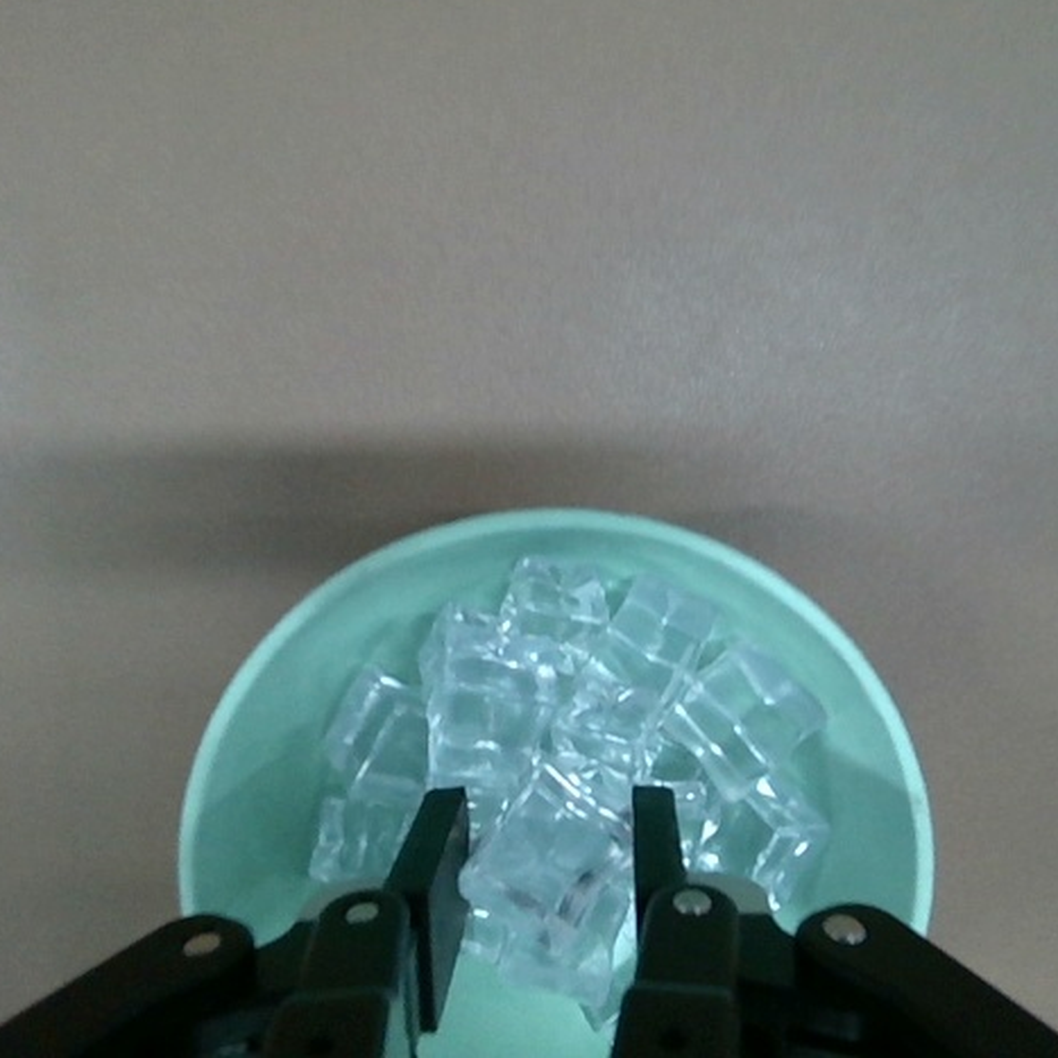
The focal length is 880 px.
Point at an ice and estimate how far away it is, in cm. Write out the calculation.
Position in the image: (744, 717)
Opposite edges: (699, 761), (787, 672)
Apparent size = sqrt((787 - 699)**2 + (761 - 672)**2) = 125 px
Physical size ~ 2.6 cm
Depth = focal length * physical size / apparent size = 880 * 2.6 / 125 = 18.3 cm
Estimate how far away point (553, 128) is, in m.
0.191
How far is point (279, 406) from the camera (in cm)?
19.7
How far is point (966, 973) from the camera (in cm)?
10.1
